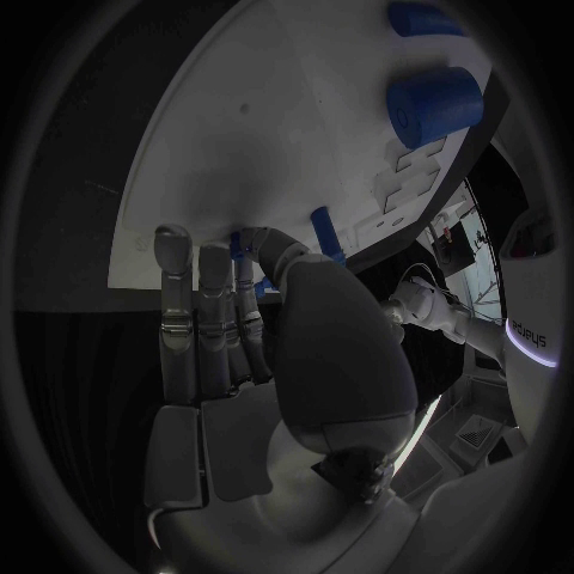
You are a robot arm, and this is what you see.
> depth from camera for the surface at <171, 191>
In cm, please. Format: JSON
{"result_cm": 6.7}
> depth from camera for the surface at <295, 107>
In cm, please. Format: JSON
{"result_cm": 5.4}
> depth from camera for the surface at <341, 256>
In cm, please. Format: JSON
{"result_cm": 12.1}
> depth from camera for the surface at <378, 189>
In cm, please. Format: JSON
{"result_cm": 13.2}
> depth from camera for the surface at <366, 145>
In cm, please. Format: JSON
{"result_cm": 8.8}
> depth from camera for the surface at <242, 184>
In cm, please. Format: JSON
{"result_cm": 8.4}
